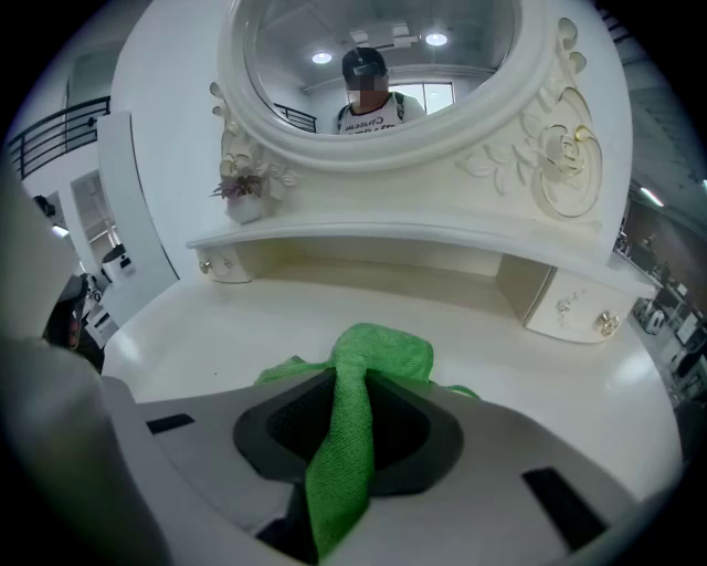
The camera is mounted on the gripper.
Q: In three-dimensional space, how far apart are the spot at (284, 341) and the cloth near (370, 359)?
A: It's about 3.7in.
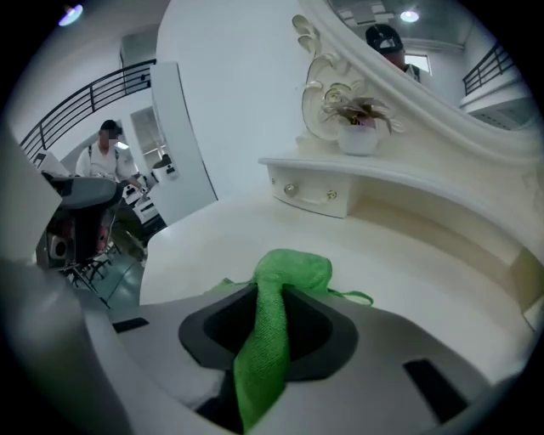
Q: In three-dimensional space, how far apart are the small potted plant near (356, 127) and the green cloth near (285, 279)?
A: It's about 8.1in.
